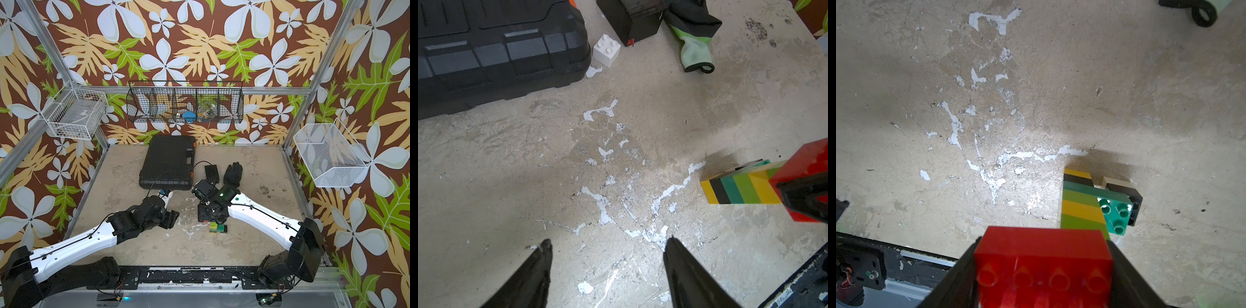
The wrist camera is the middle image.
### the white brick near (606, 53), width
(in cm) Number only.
3.6

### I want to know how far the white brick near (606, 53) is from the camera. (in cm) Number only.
26.2

